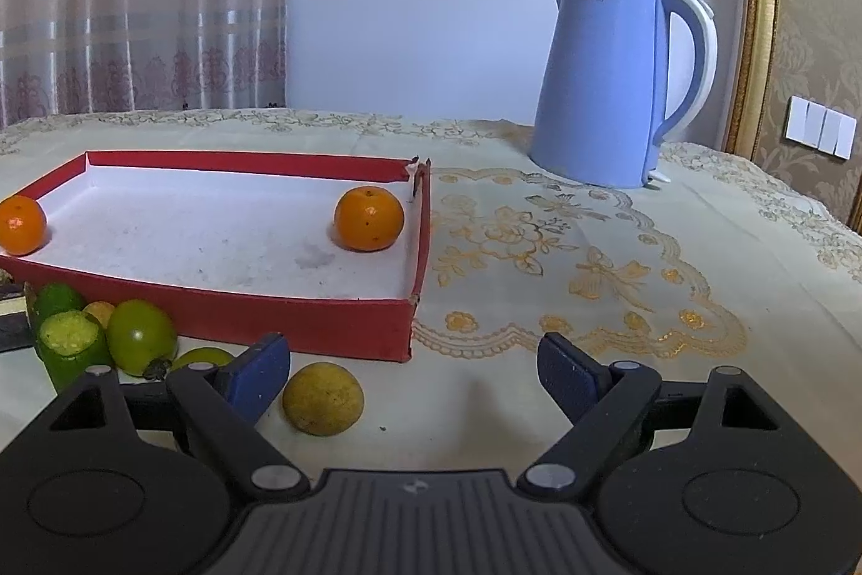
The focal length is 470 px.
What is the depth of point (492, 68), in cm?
109.6
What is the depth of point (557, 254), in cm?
32.4
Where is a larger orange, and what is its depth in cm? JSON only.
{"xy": [369, 218], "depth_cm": 29.1}
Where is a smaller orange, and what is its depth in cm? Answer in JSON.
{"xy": [19, 224], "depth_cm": 24.0}
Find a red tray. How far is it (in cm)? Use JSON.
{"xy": [306, 325], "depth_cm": 20.2}
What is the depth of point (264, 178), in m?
0.376
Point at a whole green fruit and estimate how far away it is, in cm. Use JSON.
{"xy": [140, 334], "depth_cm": 17.4}
